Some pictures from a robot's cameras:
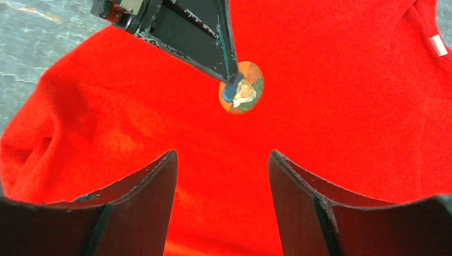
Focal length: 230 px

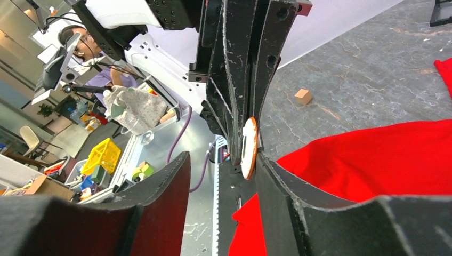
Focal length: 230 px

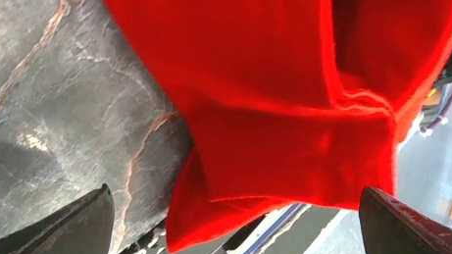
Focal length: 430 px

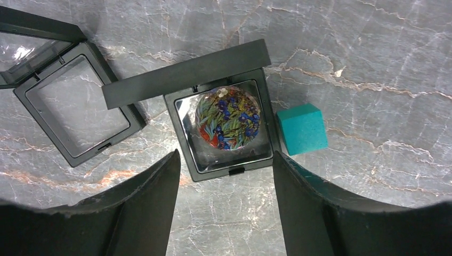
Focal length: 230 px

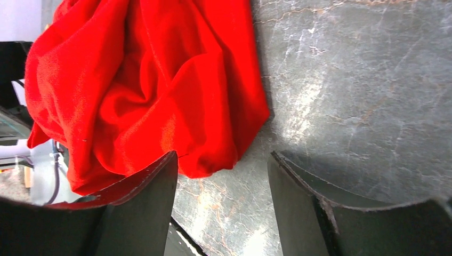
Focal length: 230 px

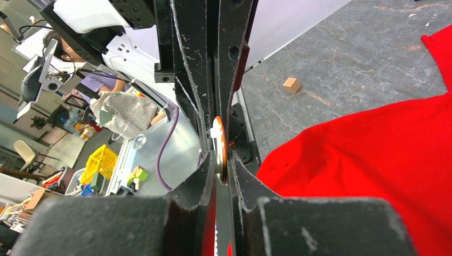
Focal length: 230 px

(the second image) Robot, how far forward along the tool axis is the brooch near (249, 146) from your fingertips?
0.8 cm.
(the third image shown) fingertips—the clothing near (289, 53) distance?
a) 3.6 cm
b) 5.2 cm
b) 5.2 cm
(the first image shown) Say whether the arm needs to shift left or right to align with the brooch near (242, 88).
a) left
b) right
b) right
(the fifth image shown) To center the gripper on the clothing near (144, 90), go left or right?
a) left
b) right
a) left
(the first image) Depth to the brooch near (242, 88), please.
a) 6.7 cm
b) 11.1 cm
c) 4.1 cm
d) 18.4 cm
d) 18.4 cm
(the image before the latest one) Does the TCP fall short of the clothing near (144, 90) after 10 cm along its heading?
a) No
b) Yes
a) No
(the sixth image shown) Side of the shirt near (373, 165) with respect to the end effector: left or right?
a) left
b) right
b) right
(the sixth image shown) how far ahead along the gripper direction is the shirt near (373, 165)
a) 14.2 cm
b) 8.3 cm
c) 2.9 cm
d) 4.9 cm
b) 8.3 cm
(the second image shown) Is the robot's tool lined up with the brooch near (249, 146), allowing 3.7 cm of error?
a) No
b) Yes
b) Yes
